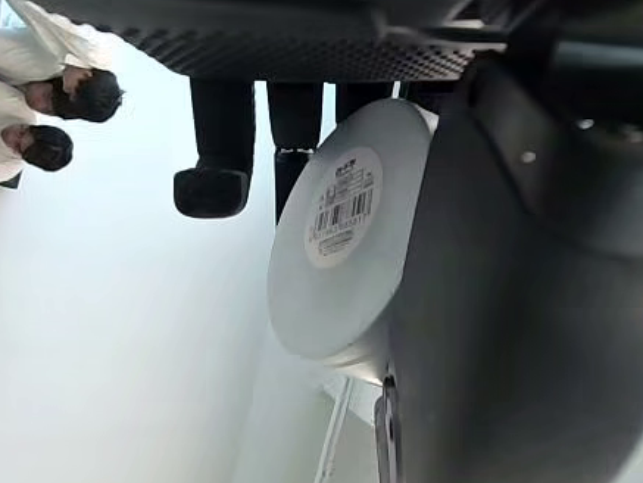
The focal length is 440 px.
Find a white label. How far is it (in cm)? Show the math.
Position in the image: (347, 198)
Opposite edges: (320, 267), (367, 149)
Size in pixels = √((367 - 320)² + (267 - 149)²) = 127 px
Physical size ≈ 2.8 cm
Distance from the camera = focal length × physical size / size in pixels = 440 × 2.8 / 127 = 9.7 cm
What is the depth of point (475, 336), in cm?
5.2
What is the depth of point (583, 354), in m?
0.049
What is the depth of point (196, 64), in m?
0.091
